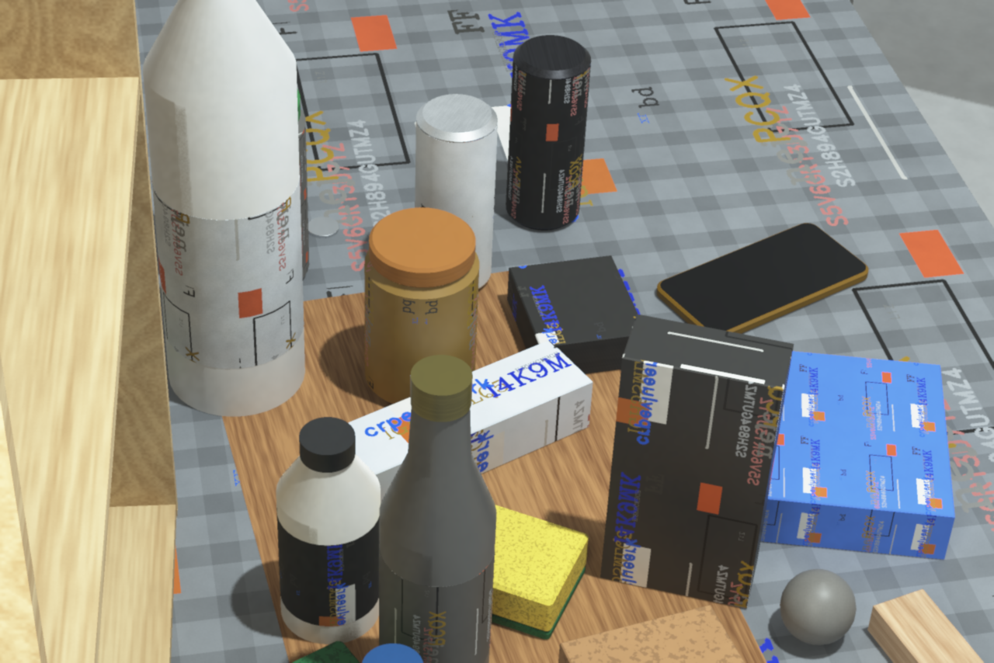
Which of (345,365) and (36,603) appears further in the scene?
(345,365)

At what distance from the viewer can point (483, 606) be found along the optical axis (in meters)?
1.079

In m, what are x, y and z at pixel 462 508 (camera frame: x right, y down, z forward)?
(-0.017, 0.088, 1.031)

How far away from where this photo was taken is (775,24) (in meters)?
1.703

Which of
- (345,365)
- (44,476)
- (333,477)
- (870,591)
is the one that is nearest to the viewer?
(44,476)

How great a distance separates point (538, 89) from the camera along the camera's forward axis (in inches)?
54.97

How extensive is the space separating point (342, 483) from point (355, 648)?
4.49 inches

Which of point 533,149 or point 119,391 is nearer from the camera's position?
point 119,391

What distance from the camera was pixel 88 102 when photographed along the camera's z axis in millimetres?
1025

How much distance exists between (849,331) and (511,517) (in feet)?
1.043

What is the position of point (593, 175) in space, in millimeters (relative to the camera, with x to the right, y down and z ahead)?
(71, -115, 1529)

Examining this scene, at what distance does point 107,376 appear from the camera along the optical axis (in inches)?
34.21

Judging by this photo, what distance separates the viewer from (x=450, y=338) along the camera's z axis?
1.285 meters

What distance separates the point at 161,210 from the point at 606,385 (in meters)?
0.313

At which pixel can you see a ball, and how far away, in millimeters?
[818, 606], 1156 millimeters

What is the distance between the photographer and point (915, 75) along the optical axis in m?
3.235

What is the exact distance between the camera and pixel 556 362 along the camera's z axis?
1.304 meters

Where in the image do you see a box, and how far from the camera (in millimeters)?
(862, 458), 1251 millimeters

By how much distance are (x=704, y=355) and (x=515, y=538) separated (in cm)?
16.9
